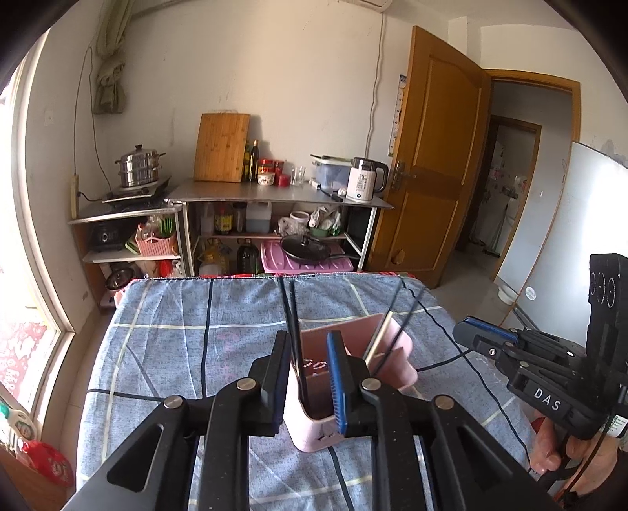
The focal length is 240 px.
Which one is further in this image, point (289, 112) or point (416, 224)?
point (416, 224)

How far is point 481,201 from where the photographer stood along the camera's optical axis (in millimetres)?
2631

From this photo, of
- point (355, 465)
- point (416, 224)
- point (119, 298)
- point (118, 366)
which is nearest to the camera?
point (355, 465)

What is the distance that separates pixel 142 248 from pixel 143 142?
28.83 inches

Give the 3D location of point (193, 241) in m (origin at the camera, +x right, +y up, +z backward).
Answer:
(-0.653, 0.189, -1.215)

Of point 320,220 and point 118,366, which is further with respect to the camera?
point 320,220

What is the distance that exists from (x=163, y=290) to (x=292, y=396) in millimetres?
394

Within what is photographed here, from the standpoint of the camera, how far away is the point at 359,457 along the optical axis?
252 millimetres

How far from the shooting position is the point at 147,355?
12.93 inches

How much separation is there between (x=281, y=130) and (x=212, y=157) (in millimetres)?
456

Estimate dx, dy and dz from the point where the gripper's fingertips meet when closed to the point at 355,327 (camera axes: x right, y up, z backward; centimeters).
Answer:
(5.5, -3.0, -16.1)

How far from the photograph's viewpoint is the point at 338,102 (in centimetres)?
128.4

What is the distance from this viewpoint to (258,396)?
76 mm

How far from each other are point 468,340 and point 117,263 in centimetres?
171.4

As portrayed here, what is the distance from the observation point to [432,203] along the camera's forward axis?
1.467m

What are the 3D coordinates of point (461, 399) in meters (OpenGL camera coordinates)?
(0.269, -0.222, -0.329)

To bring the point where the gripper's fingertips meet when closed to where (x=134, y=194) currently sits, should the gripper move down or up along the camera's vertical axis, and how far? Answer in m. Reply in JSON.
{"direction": "up", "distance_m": 0.431}

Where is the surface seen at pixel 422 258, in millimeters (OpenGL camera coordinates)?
(857, 131, -1732)

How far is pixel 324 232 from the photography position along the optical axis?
5.177 feet

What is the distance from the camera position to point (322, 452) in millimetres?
256

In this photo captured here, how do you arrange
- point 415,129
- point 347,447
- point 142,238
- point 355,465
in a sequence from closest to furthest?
point 355,465
point 347,447
point 142,238
point 415,129

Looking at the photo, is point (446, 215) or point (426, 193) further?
point (446, 215)

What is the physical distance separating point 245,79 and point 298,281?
136.4 cm

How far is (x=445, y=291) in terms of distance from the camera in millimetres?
1975

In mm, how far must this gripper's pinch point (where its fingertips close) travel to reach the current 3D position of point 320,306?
385

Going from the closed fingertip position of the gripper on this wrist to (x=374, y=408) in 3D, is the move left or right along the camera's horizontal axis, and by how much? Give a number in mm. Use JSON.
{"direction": "right", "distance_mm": 21}

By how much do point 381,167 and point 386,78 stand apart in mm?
834
